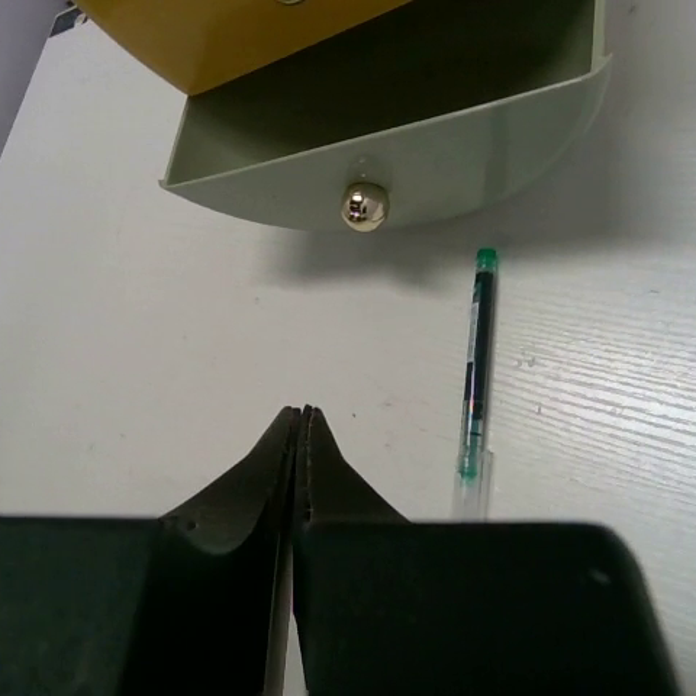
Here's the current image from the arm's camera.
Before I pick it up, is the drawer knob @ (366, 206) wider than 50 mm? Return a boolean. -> false
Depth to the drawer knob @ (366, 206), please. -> 258 mm
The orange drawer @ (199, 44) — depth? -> 269 mm
